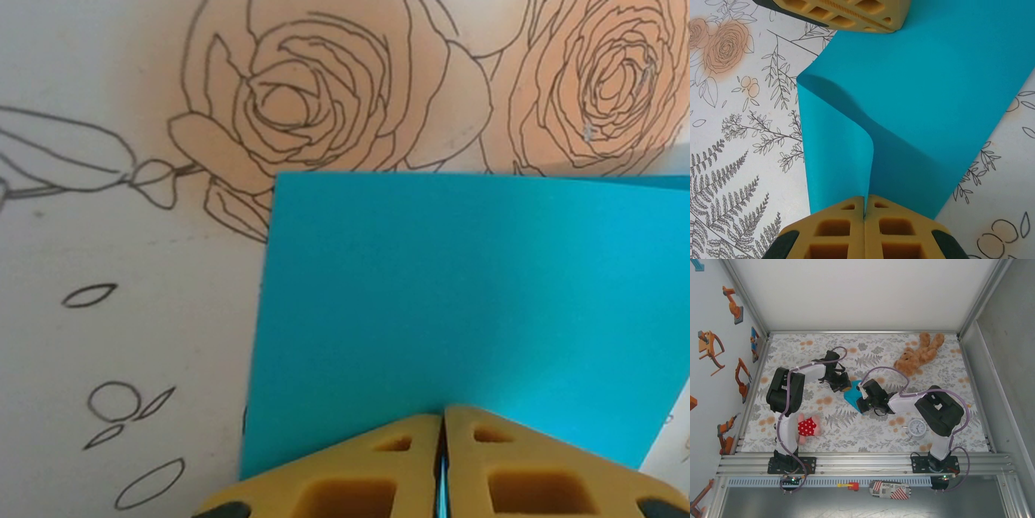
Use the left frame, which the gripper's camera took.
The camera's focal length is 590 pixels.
distance camera to the sheet located at <494, 309>: 8 centimeters
wrist-cam fingertip alignment to the sheet located at <494, 309>: Right 1 centimeter / up 2 centimeters
